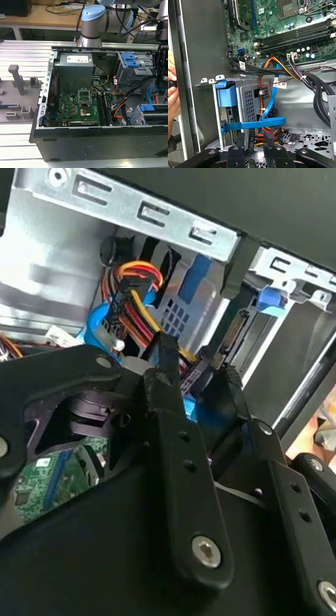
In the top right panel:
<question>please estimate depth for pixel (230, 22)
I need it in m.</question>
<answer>around 0.35m</answer>
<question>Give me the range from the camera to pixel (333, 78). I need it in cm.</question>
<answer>around 27cm</answer>
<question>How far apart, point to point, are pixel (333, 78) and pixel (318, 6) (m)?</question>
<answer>around 0.14m</answer>
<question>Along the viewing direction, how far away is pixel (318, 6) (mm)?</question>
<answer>around 263mm</answer>
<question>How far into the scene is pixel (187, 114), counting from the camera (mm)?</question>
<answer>around 222mm</answer>
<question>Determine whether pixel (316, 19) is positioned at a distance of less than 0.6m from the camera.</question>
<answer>yes</answer>
